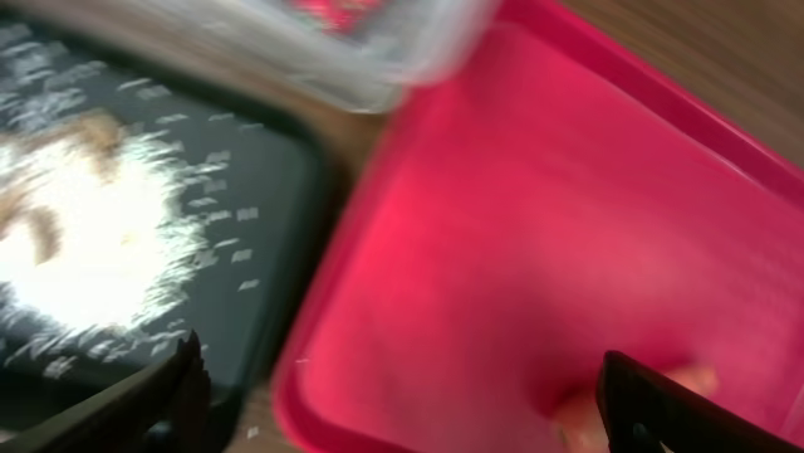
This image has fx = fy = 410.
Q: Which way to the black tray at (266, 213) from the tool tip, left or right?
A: left
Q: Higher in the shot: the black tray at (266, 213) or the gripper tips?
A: the black tray at (266, 213)
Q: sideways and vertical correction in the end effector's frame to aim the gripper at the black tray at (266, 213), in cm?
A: 7.6 cm left and 2.1 cm down
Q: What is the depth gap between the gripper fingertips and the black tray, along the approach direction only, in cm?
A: 13.9 cm
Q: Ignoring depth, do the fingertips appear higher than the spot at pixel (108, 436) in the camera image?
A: yes
